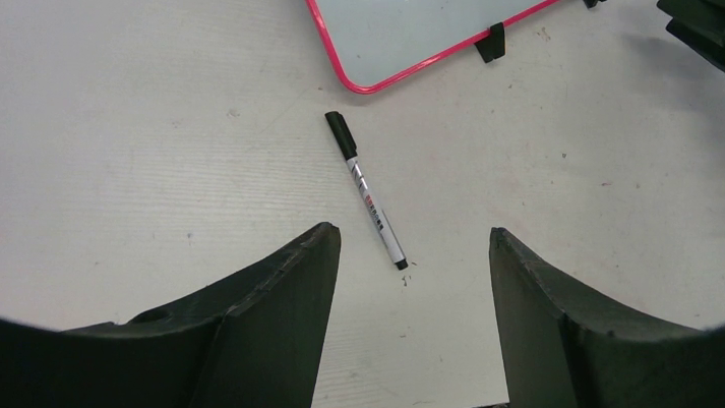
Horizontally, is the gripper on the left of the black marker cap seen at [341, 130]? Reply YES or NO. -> NO
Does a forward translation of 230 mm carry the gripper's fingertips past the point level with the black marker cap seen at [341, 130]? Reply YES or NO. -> YES
